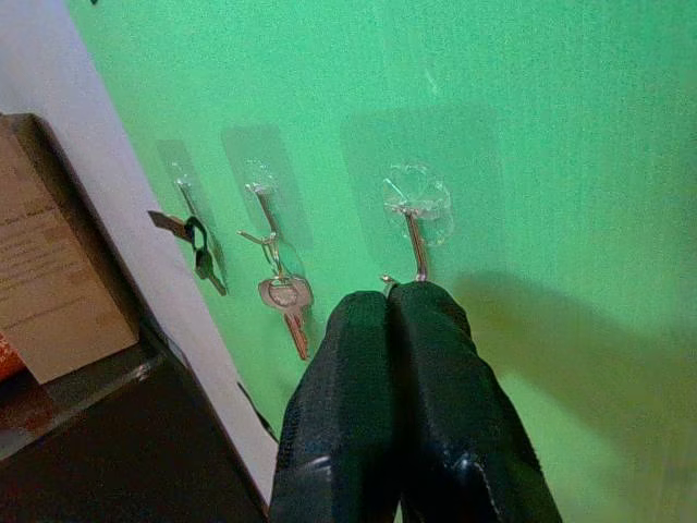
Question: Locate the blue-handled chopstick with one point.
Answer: I'd need a view that shows the blue-handled chopstick, and this one doesn't.

